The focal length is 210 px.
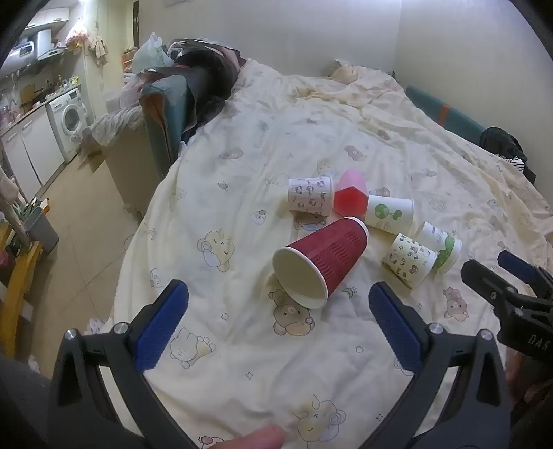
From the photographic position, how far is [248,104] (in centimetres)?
69.8

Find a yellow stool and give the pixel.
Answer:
[17, 287]

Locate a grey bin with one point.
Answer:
(41, 229)

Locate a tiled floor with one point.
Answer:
[80,221]

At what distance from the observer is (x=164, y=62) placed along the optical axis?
0.739m

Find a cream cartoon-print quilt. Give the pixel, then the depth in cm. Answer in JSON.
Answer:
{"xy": [242, 172], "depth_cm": 40.3}

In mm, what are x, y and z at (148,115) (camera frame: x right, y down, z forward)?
(-314, -258, 398)

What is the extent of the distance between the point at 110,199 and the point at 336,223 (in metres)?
1.452

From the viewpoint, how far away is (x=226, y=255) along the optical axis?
294mm

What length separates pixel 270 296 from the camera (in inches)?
10.22

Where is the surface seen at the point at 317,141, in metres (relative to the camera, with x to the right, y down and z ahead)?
(0.111, -0.229, 0.566)

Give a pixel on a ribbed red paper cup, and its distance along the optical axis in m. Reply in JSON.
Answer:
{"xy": [324, 261], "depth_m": 0.223}

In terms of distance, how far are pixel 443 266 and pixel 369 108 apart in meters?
0.910

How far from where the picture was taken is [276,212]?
0.366m

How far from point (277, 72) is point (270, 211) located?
42.61 inches

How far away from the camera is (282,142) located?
1.746 ft

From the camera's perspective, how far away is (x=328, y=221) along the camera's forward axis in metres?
0.360

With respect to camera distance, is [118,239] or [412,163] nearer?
[412,163]

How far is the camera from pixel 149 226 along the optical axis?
26.4cm

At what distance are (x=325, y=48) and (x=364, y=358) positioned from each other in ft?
5.790

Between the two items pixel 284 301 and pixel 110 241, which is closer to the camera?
pixel 284 301

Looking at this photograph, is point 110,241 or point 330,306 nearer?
point 330,306
